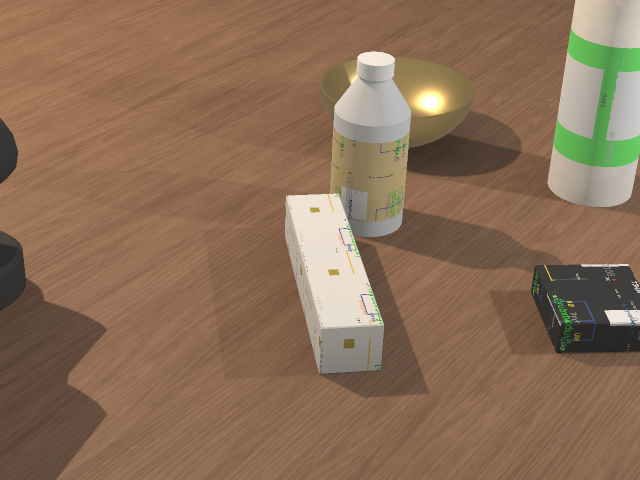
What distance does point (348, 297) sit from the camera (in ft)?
2.796

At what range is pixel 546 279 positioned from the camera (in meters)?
0.908

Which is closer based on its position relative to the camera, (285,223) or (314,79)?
(285,223)

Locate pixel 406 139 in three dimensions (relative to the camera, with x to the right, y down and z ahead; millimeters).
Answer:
(70, -82, 977)

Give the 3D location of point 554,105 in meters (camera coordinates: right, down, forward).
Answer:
(0.245, -0.140, 1.252)

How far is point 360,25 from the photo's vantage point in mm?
1432

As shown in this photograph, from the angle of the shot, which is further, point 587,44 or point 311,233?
point 587,44

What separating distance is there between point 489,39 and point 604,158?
1.334ft

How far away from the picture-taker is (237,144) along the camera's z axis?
1145mm

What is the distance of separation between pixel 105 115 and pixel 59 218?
20.7cm

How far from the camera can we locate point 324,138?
116.3cm

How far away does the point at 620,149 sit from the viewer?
1037mm

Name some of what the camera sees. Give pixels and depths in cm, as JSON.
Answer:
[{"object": "box", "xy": [589, 307], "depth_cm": 87.7}]

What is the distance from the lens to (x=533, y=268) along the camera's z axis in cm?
97.1

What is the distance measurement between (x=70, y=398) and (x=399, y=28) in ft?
2.511

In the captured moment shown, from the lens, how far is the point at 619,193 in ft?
3.488

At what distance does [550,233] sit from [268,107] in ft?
1.128
